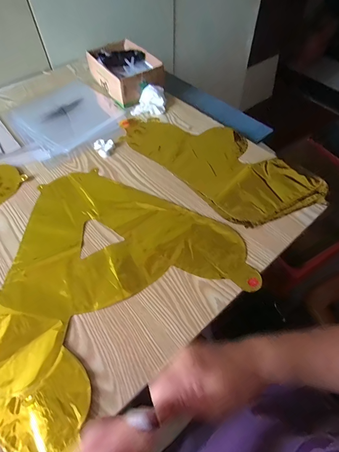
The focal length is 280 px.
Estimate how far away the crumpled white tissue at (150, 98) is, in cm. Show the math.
Endpoints: (130, 111), (165, 111)
Real size ≈ 8.3 cm
Apparent size = 165 − 130 = 35 px
Distance = focal length × real size / apparent size = 280 × 8.3 / 35 = 66.4 cm
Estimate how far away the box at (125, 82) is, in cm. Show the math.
Endpoints: (101, 47), (136, 103)
Real size ≈ 16.9 cm
Apparent size = √((136 − 101)² + (103 − 47)²) = 66 px
Distance = focal length × real size / apparent size = 280 × 16.9 / 66 = 71.7 cm
